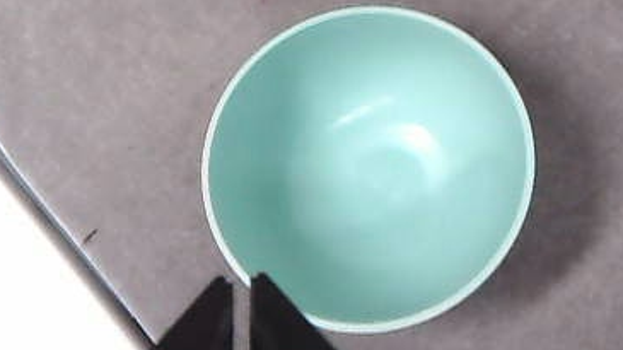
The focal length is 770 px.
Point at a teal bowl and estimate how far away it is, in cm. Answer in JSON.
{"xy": [369, 161], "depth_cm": 33.1}
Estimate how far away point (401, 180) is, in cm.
32.5
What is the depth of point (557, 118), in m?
0.313
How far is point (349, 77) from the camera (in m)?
0.325
